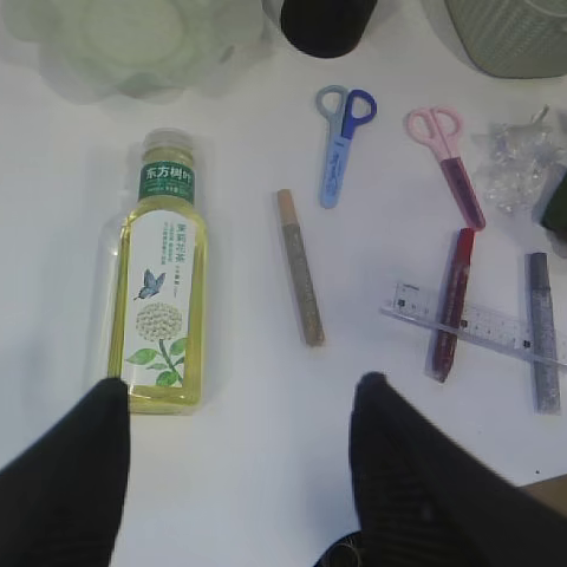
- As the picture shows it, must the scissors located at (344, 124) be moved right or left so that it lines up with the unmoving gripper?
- left
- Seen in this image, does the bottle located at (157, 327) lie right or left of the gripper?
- left
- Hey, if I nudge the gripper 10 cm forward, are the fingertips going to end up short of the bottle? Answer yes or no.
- yes
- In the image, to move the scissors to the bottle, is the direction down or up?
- down
